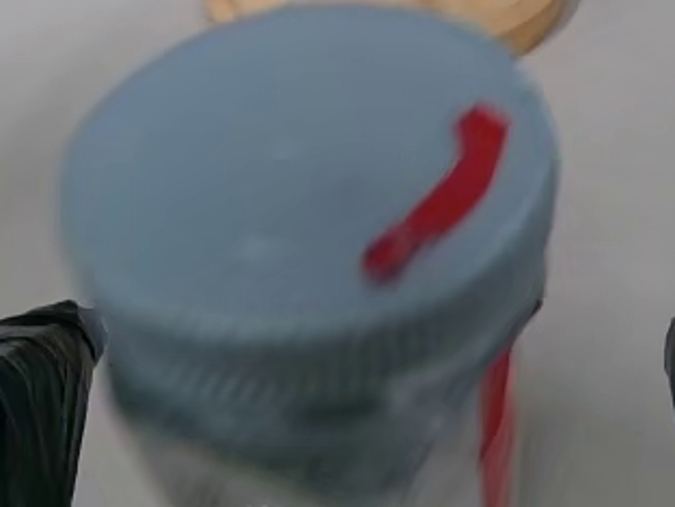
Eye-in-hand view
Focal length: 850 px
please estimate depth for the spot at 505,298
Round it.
The spot at 505,298 appears at a camera distance of 0.09 m.
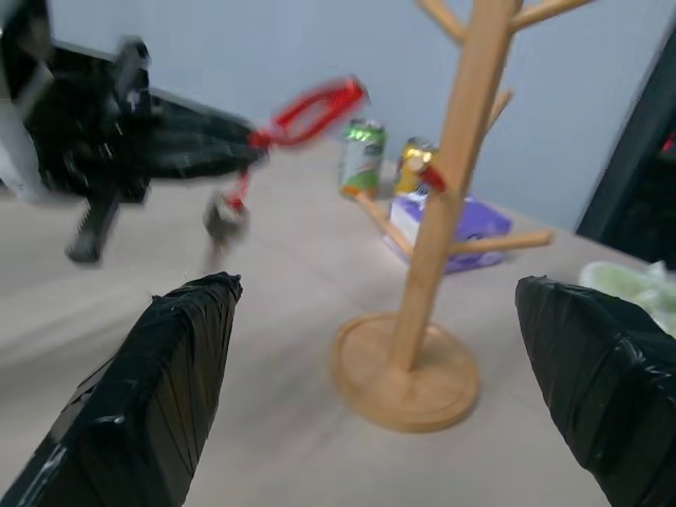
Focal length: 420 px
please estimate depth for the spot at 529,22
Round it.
The spot at 529,22 appears at a camera distance of 0.21 m.
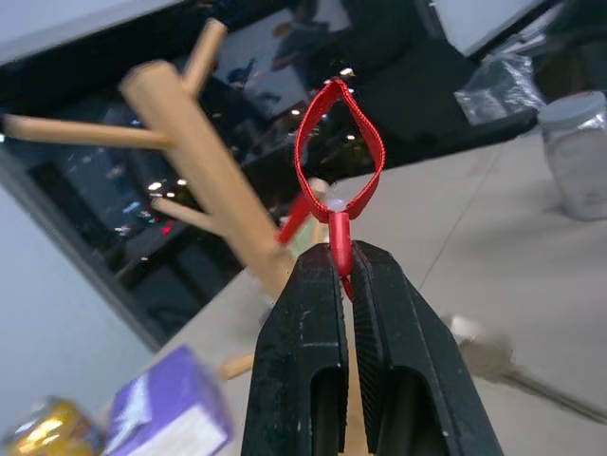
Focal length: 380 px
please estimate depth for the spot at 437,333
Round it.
The spot at 437,333 appears at a camera distance of 0.07 m.
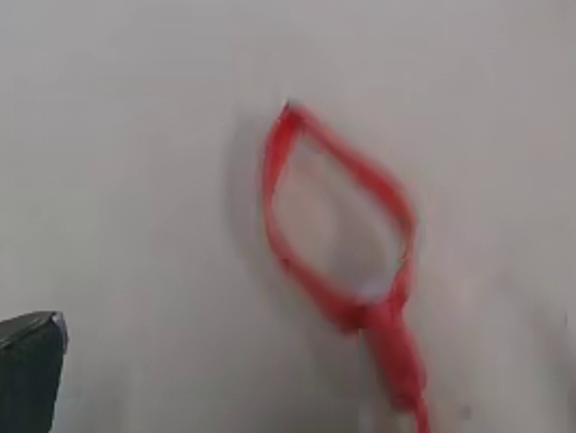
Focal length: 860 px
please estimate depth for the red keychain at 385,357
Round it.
The red keychain at 385,357 appears at a camera distance of 0.14 m.
